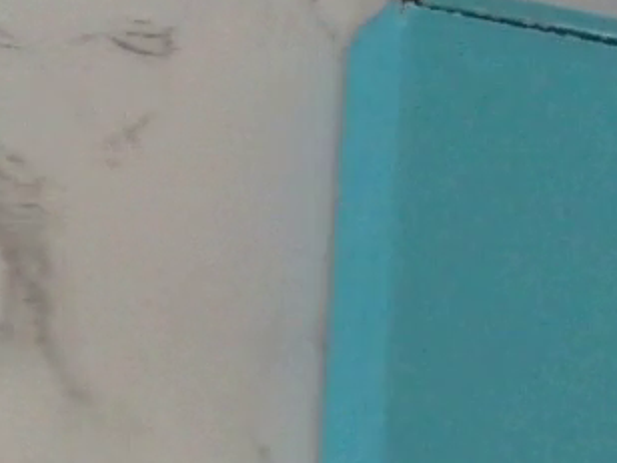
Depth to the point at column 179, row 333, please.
6.9 inches
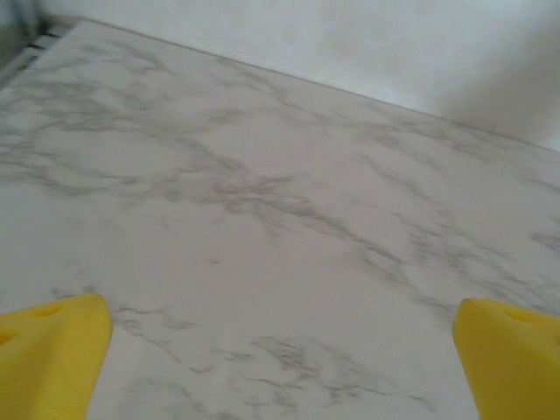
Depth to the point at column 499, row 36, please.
14.4 inches
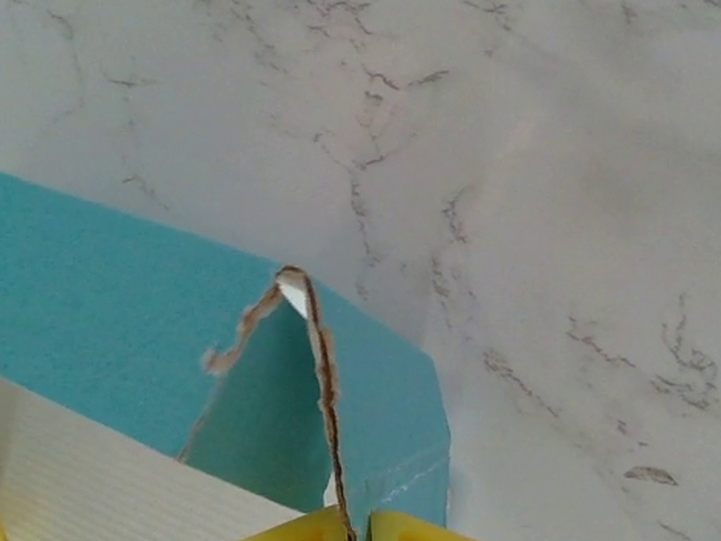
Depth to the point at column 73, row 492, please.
9.3 inches
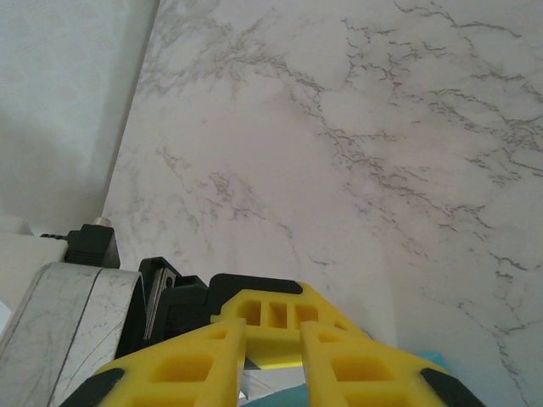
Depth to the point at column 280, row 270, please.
10.0 inches
